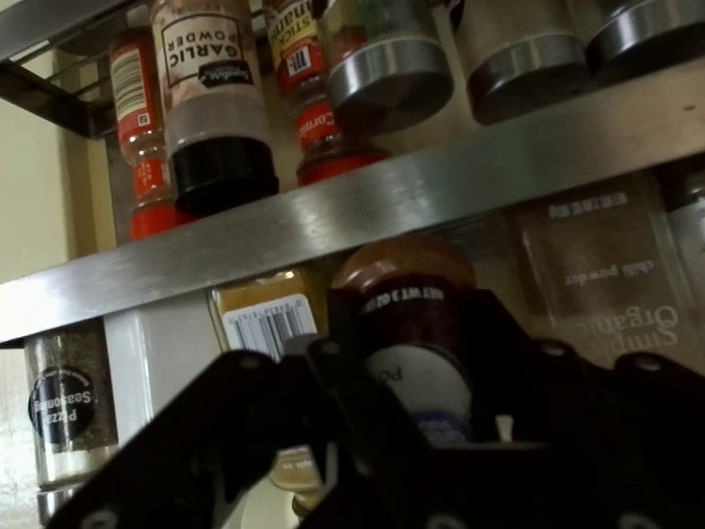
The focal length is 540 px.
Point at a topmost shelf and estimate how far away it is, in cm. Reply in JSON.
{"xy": [289, 228], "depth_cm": 17.8}
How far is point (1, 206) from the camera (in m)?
0.325
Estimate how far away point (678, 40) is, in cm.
18.4
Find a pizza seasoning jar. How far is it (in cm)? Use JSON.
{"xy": [72, 404], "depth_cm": 22.4}
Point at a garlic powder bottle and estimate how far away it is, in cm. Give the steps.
Pixel: (214, 96)
Edges: (164, 111), (262, 94)
Size in pixels = sqrt((262 - 164)^2 + (111 - 94)^2) = 99 px
Physical size: about 4.0 cm
Distance from the camera = focal length * physical size / size in pixels = 540 * 4.0 / 99 = 21.8 cm
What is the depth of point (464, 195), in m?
0.158
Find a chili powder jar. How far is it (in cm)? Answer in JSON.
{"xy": [597, 279], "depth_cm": 15.6}
